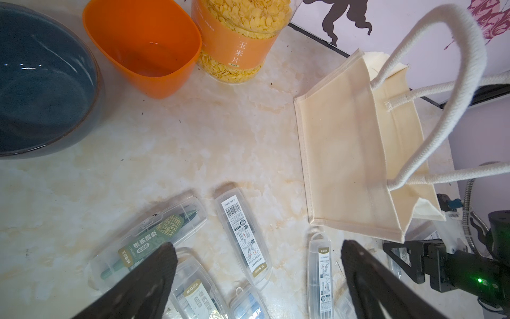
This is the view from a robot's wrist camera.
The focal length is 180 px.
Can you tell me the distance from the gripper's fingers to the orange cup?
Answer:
12.7 in.
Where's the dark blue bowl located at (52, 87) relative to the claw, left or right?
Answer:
Left.
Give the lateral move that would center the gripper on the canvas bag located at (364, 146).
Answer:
Right by 5.8 in.
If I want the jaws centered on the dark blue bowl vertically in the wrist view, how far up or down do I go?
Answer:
Up by 2.3 in.
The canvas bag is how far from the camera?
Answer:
9.7 in.
